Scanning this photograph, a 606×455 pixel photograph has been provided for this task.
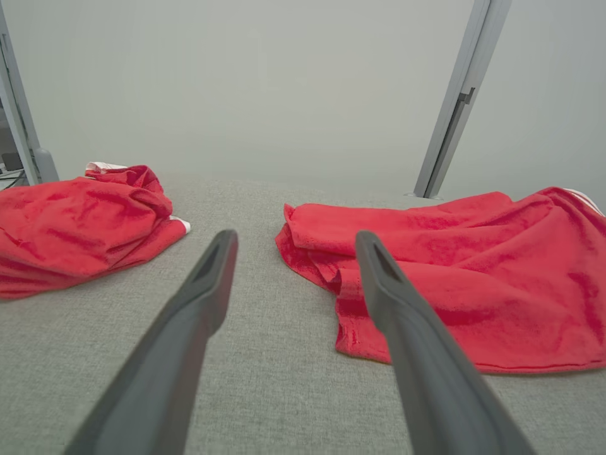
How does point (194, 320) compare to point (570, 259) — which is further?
point (570, 259)

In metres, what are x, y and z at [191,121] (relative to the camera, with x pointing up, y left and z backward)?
(0.250, 0.262, -0.725)

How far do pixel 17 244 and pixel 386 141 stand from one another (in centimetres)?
67.1

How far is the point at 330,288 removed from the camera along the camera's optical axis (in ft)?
0.90

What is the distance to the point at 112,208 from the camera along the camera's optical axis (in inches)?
10.80

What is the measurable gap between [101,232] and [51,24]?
2.208 ft

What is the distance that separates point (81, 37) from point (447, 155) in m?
0.85

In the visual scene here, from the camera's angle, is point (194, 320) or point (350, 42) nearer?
point (194, 320)

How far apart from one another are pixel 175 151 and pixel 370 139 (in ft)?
1.57

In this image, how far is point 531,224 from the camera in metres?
0.34

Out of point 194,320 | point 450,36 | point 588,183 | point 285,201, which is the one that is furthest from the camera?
point 588,183

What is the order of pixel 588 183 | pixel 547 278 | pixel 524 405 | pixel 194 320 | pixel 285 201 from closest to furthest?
pixel 194 320, pixel 524 405, pixel 547 278, pixel 285 201, pixel 588 183

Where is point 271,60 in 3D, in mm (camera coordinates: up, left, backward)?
(351, 67, -642)

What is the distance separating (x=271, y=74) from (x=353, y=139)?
0.23 metres

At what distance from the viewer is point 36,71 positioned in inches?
26.75

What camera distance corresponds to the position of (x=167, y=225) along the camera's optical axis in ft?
1.02

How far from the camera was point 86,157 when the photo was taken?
79.7 cm

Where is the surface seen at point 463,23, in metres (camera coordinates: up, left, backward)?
(0.400, -0.313, -0.584)

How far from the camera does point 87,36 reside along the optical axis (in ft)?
2.08

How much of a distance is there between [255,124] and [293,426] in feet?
2.13

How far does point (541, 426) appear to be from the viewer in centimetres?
19.8

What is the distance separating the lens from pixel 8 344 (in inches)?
8.39

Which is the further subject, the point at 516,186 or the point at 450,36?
the point at 516,186
